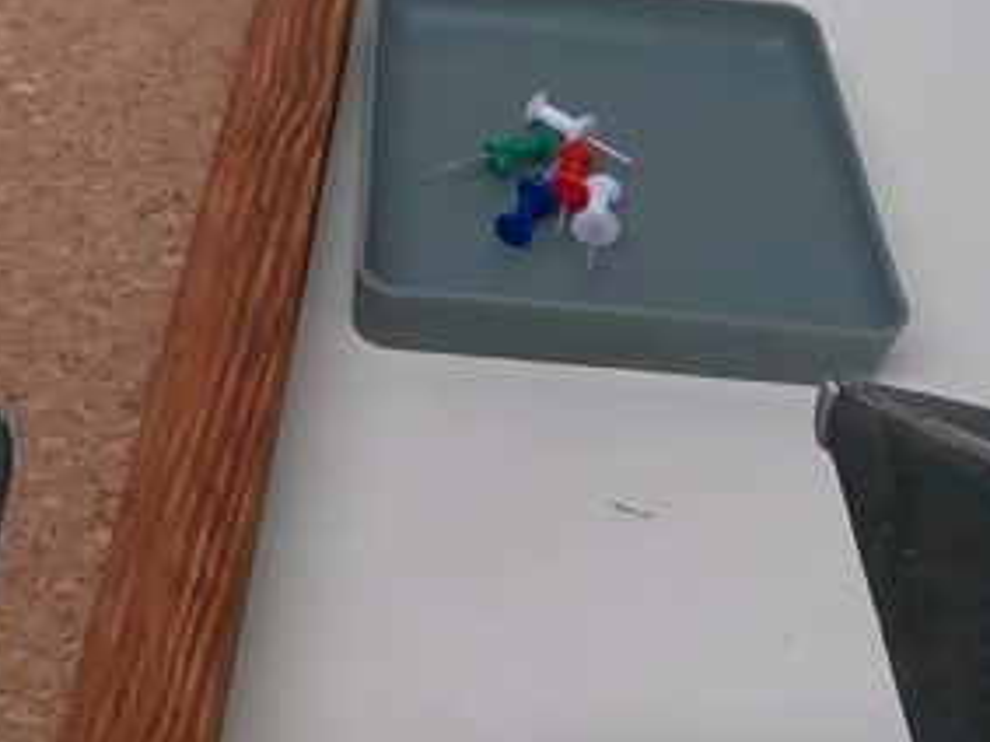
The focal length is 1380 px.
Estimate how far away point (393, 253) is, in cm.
23.0
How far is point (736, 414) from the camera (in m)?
0.215
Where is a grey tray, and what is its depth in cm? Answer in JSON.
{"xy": [729, 162], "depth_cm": 25.1}
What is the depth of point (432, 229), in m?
0.235
